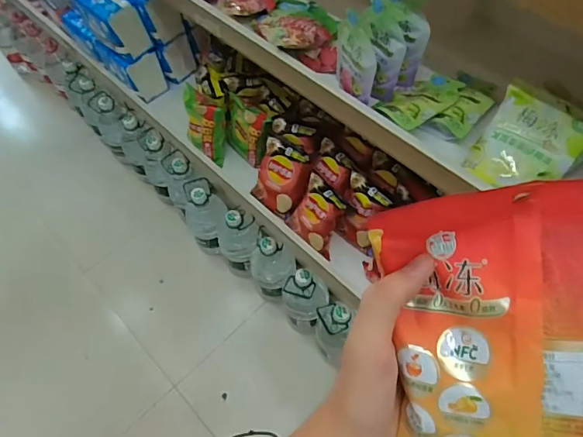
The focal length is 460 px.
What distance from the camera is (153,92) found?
1.509m

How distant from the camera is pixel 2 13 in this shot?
2.198m

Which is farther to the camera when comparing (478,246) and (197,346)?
(197,346)

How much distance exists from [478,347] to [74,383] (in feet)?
5.405

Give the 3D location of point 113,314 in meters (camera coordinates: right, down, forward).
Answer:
(-0.649, 0.349, 1.677)

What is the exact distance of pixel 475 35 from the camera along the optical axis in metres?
1.065

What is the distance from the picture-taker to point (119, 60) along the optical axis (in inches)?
56.55

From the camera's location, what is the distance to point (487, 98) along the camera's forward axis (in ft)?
2.917

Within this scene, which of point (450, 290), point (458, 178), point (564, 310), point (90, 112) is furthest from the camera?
point (90, 112)

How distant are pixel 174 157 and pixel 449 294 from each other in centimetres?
146.2

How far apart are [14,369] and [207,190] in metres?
0.895

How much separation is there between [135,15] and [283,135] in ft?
1.819

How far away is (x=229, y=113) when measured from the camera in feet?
4.401

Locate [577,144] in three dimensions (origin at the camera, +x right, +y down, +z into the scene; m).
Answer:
(0.469, -0.122, 0.755)

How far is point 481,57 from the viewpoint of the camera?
1.080 metres

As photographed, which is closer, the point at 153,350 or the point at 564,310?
the point at 564,310

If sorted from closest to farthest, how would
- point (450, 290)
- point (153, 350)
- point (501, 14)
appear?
point (450, 290), point (501, 14), point (153, 350)

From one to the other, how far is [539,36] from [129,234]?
4.996 ft

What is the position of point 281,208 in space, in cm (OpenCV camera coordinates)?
(-2.6, -2.8, 123.9)

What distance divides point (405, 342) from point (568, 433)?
9.6 centimetres

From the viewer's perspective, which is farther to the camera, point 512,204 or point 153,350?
point 153,350

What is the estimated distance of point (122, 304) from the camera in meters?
1.690

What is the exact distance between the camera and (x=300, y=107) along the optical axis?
1.253 m
